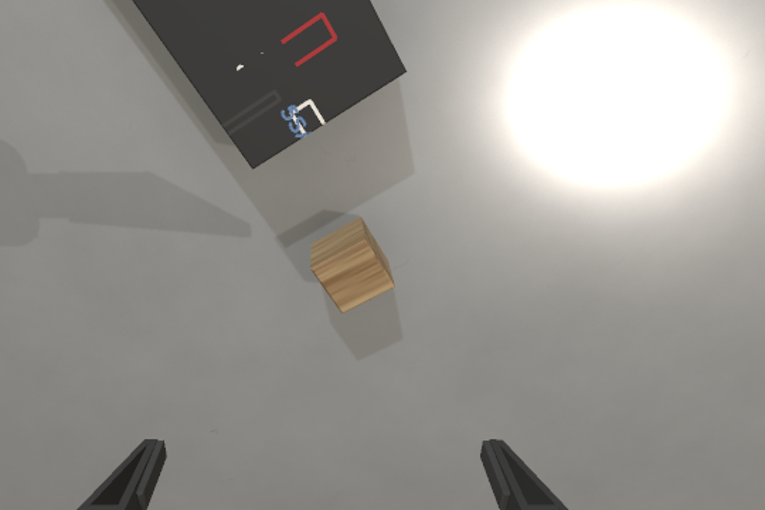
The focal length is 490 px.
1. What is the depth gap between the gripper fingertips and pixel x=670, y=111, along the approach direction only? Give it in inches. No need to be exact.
Looking down the gripper's axis, the fingertips are behind pixel x=670, y=111 by 5 in.
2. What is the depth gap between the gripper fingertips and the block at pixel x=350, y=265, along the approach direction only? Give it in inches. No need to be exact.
Looking down the gripper's axis, the fingertips are behind the block at pixel x=350, y=265 by 4 in.
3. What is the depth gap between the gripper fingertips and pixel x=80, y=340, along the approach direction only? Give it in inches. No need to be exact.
Looking down the gripper's axis, the fingertips are behind pixel x=80, y=340 by 5 in.
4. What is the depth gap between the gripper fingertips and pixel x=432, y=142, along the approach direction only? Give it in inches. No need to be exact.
Looking down the gripper's axis, the fingertips are behind pixel x=432, y=142 by 5 in.
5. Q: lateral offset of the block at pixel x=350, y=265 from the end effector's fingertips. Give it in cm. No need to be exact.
With respect to the gripper tips, the lateral displacement of the block at pixel x=350, y=265 is 1 cm to the right.
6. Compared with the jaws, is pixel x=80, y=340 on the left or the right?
Relative to the gripper, pixel x=80, y=340 is on the left.
